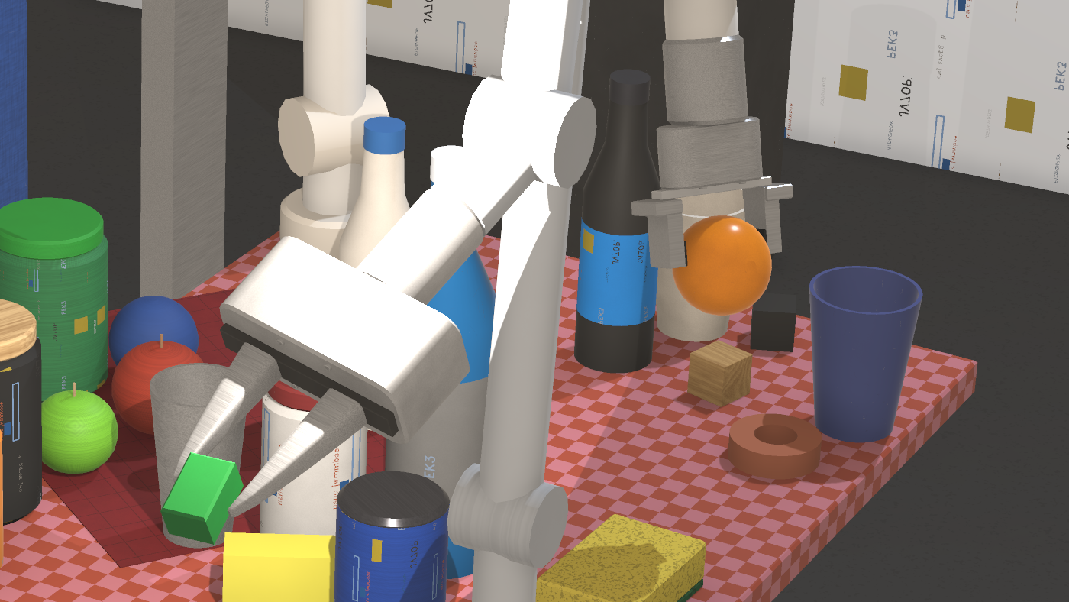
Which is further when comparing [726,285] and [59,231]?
[59,231]

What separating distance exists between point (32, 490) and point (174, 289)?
1.462 metres

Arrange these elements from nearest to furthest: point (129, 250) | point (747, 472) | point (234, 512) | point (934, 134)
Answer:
point (234, 512)
point (747, 472)
point (129, 250)
point (934, 134)

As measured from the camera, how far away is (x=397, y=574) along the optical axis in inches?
103.72

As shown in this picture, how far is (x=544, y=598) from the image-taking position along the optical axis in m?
2.713

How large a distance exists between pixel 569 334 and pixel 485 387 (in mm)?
414

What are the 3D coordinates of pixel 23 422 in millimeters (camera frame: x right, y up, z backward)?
(-352, -83, -2785)

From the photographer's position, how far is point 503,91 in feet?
7.573

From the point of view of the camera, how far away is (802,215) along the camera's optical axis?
16.578 ft

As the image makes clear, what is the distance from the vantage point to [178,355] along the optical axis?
292.2 centimetres

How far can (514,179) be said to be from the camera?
7.513ft

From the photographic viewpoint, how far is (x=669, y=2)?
2722mm

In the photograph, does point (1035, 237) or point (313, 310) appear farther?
point (1035, 237)

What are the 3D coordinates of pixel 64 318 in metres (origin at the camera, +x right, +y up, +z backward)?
(-0.343, -0.013, -2.950)

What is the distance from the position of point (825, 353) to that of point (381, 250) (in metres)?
0.772

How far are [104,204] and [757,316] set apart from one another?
2.002 meters

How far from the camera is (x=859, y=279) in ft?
9.866
